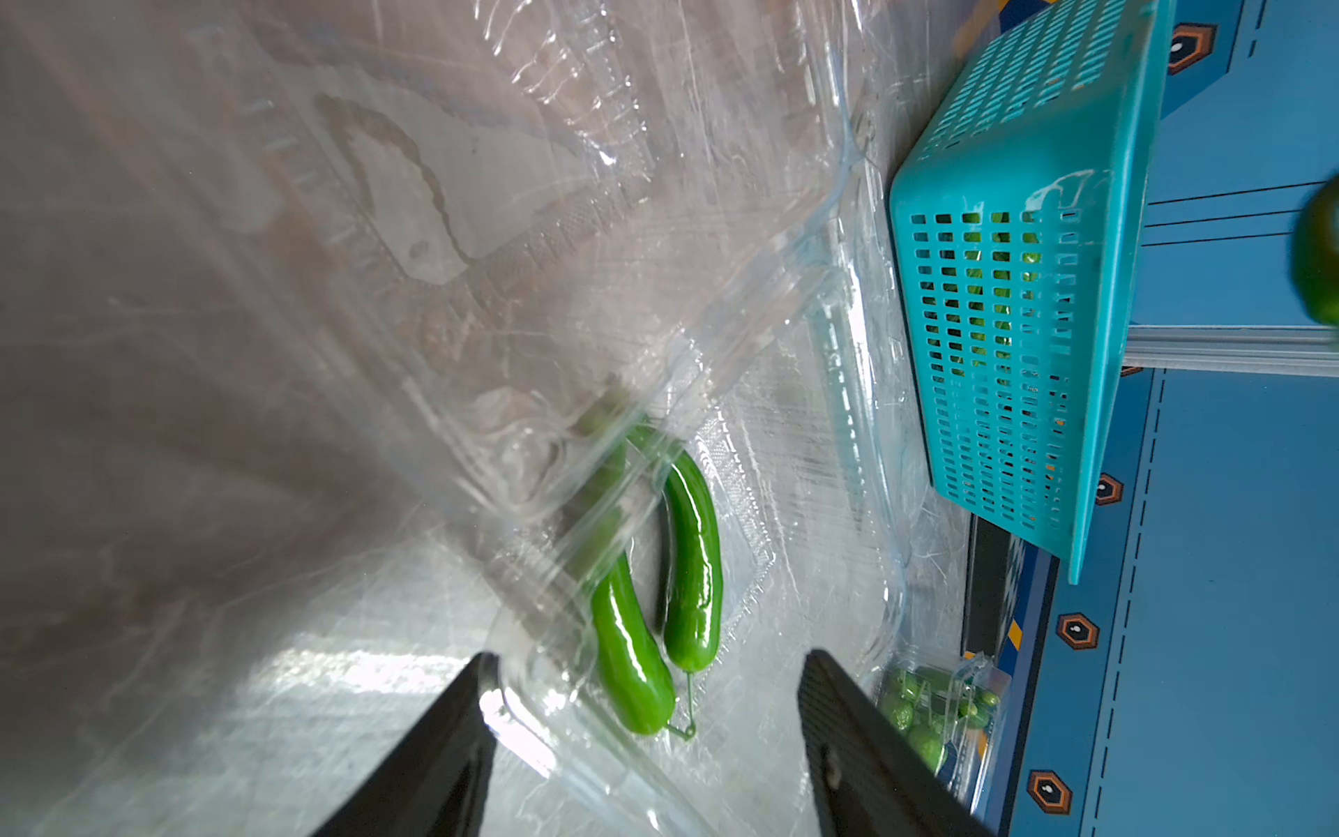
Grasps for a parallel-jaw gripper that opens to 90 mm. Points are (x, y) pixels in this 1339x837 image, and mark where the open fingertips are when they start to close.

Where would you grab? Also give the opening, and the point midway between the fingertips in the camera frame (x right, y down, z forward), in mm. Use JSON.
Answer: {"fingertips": [[560, 694], [655, 601]], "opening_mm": 43, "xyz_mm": [-15, 74, 159]}

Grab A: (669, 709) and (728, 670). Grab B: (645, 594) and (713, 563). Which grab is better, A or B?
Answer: B

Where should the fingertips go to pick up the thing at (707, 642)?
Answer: [[633, 550], [723, 508]]

